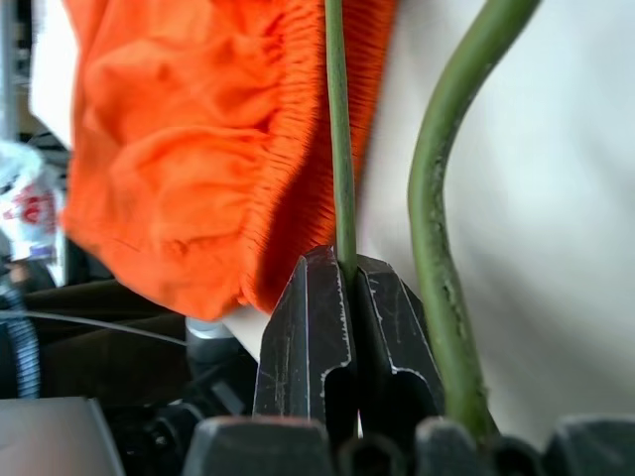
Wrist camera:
What's the camera's distance to point (145, 452)? (in inches) No need to be exact. Tell me briefly. 11 inches or so.
What's the depth to point (571, 275)? (in inches) No need to be exact. Tell me briefly. 4 inches or so.
Could you tell me how far apart point (322, 316) and point (584, 178) really are? (in inches) No need to be exact. Tell me briefly. Close to 3 inches.
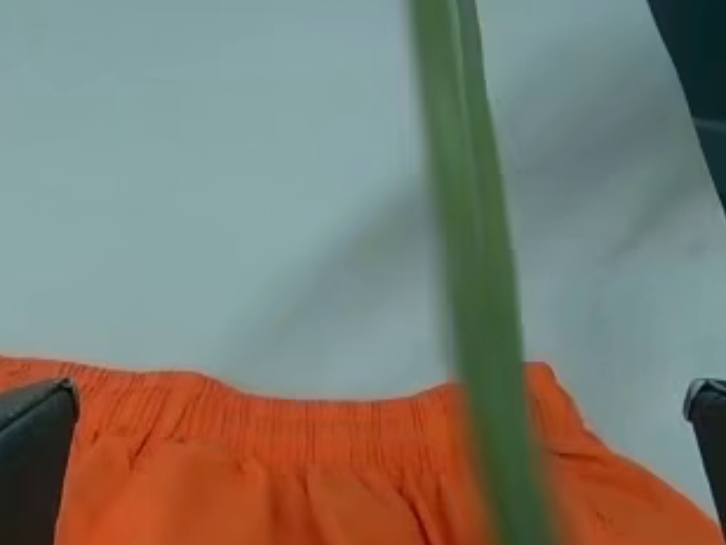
What's the camera's distance to point (691, 158)? (in inches) No need to be exact. Tell me briefly. 17 inches or so.
What's the depth to point (668, 283)? (in inches) No need to be exact. Tell me briefly. 15 inches or so.
Could you tell me how far apart point (81, 66) and point (97, 400) really are? (in inches) No need to be exact. Tell me briefly. Close to 10 inches.
